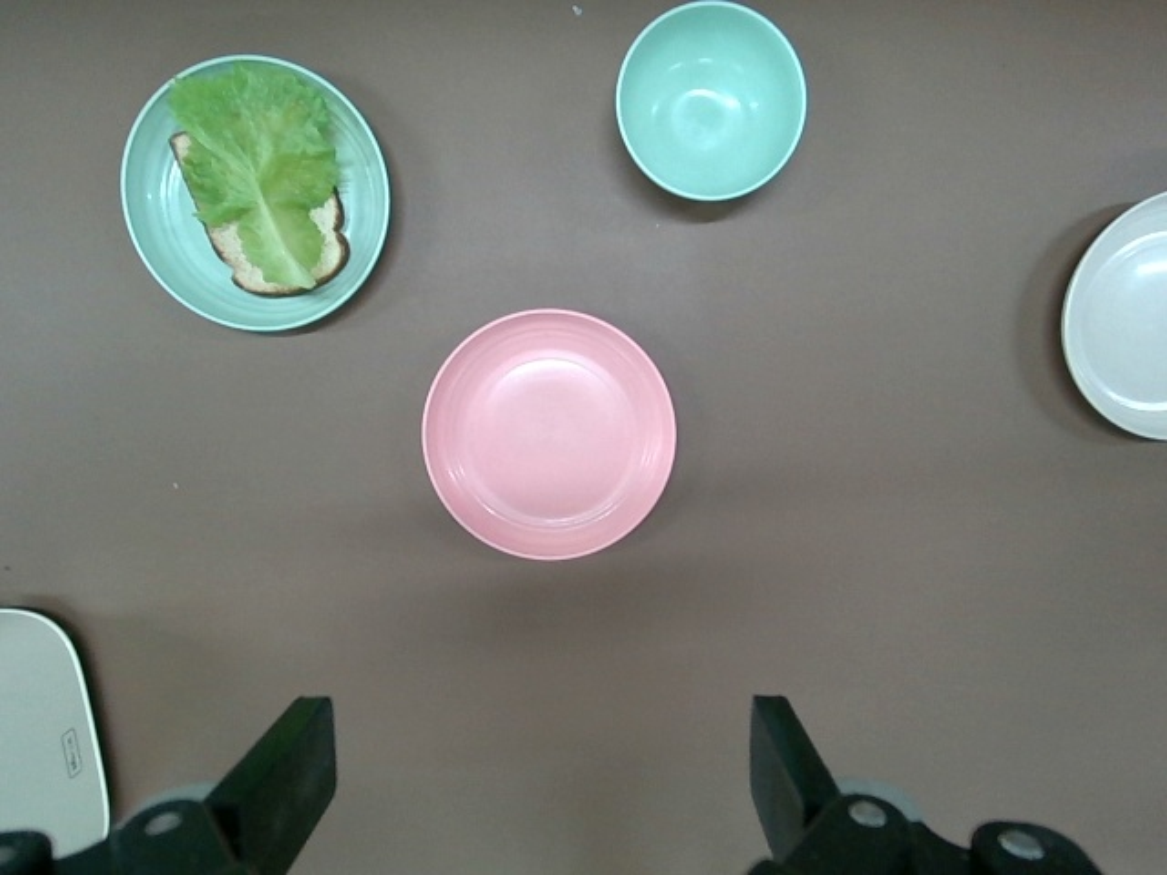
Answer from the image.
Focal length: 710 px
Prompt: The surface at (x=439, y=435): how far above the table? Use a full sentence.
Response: Measured up from the table, the surface at (x=439, y=435) is at 0.7 inches.

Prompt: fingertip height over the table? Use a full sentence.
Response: To bring its tips level with the table, the hand must descend 16.5 inches.

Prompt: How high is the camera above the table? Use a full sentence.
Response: The lens's height over the table is 22.6 inches.

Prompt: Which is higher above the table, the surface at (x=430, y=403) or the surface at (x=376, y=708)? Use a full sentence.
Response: Of the surface at (x=430, y=403) and the surface at (x=376, y=708), the surface at (x=430, y=403) is higher.

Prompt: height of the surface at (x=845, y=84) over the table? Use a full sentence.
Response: The surface at (x=845, y=84) is 0.0 inches above the table.

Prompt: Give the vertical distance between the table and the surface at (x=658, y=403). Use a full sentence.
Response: The surface at (x=658, y=403) is 0.6 inches above the table.

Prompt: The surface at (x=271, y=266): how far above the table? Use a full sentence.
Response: The surface at (x=271, y=266) is 1.7 inches above the table.

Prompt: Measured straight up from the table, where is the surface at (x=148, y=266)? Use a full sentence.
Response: Measured up from the table, the surface at (x=148, y=266) is at 1.0 inches.

